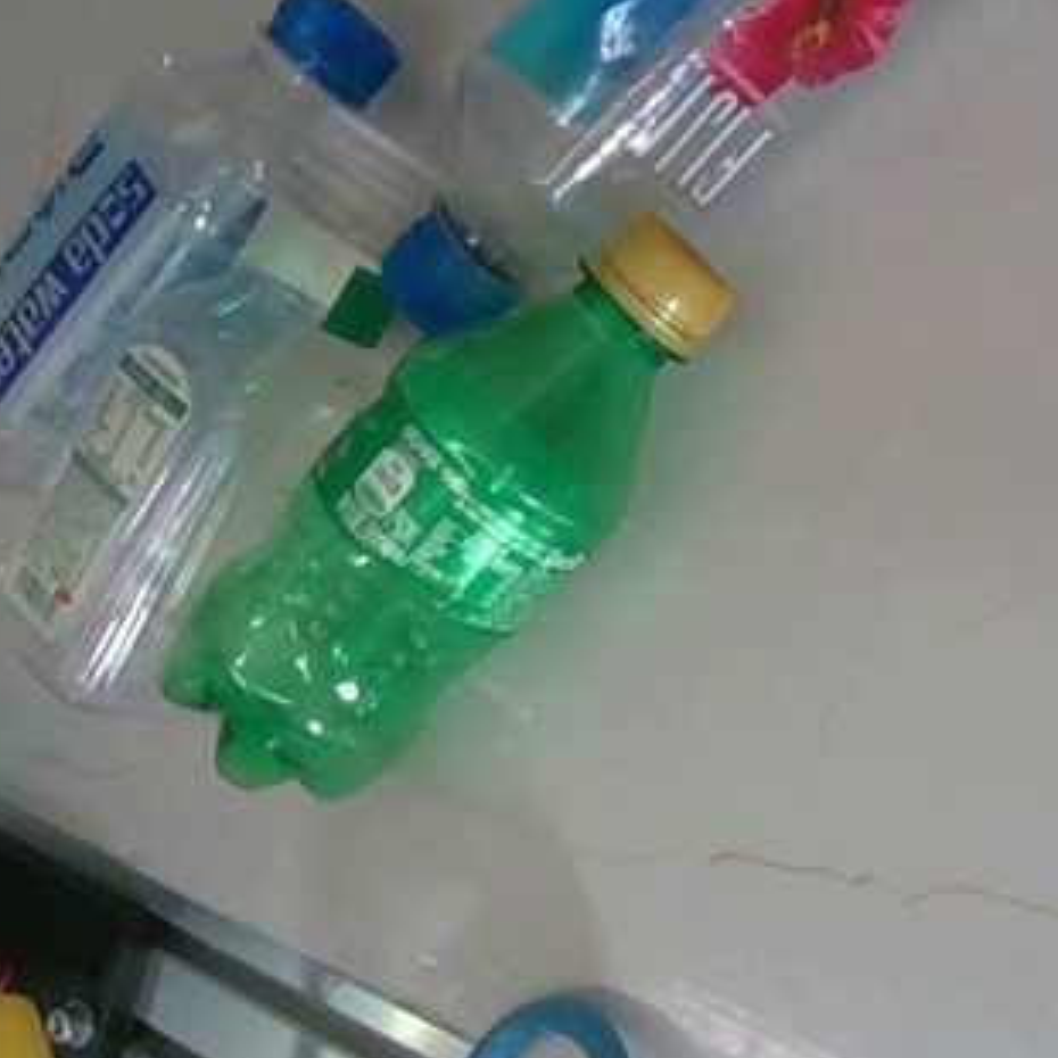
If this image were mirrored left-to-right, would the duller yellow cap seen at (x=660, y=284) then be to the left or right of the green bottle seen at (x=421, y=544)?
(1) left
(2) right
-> 1
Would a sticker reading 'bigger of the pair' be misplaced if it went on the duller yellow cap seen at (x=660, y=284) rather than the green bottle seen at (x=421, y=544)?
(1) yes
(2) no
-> 1
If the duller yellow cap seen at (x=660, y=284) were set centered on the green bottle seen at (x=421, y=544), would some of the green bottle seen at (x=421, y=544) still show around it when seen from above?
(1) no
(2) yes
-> 2
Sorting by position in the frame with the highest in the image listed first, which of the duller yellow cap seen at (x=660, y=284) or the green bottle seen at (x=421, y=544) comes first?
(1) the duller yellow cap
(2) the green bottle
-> 1
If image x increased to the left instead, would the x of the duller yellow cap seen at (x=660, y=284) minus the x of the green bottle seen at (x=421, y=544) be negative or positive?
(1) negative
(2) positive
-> 1
